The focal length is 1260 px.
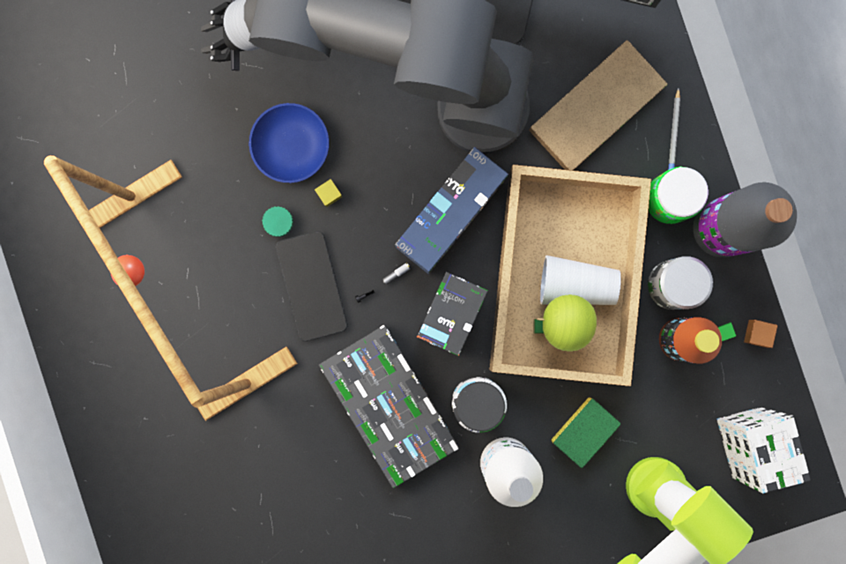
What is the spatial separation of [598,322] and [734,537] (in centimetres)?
48.8

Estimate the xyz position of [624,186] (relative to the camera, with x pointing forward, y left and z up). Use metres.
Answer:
(1.846, -0.294, 0.140)

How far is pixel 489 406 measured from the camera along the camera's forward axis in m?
1.792

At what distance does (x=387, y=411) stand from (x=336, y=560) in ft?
0.780

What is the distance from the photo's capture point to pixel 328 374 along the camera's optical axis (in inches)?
73.30

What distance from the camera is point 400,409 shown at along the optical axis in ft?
6.103

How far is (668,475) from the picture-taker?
1749mm

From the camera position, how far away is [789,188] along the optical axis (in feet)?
8.306

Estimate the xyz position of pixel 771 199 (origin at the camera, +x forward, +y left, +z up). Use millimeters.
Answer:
(1616, -446, 105)

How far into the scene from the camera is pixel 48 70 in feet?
6.263

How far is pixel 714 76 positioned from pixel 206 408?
1.322 m

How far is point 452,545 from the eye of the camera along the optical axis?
6.188 ft

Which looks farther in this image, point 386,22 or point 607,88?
point 607,88

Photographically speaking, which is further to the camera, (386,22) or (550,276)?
(550,276)

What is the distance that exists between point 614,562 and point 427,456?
0.323 meters

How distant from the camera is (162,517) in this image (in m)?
1.888
